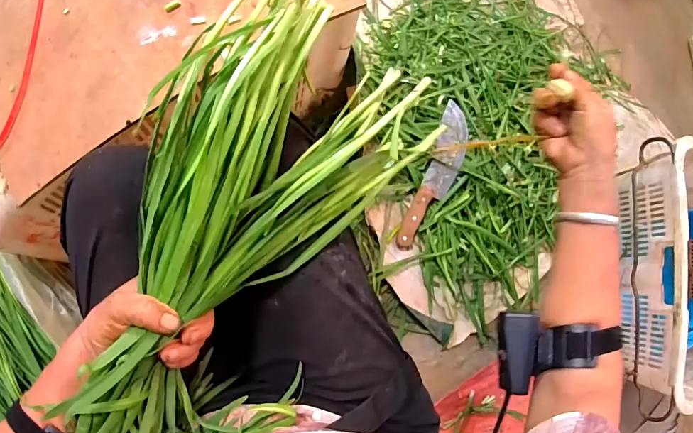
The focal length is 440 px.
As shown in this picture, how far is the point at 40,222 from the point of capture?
451mm

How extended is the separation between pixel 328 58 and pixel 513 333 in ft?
1.652

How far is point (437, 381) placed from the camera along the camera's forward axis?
2.659 ft

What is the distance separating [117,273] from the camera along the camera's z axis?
351mm

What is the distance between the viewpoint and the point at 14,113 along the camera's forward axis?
0.383m

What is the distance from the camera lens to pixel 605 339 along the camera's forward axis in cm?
30.4

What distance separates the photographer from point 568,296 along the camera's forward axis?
1.062ft

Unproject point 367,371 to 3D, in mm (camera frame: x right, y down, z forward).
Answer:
(20, 141, 379)

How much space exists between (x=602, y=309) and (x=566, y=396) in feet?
0.257

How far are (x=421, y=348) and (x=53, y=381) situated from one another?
0.676 m

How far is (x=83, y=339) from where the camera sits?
0.300m

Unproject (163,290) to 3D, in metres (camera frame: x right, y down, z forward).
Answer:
(-0.138, 0.054, 0.304)

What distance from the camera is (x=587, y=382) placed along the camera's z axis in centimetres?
28.2

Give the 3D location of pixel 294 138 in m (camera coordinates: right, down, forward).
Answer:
(-0.045, -0.069, 0.377)

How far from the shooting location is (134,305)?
0.287m

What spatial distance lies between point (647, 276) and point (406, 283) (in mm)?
463

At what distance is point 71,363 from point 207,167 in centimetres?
19.9

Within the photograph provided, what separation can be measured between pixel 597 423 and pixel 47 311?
618 millimetres
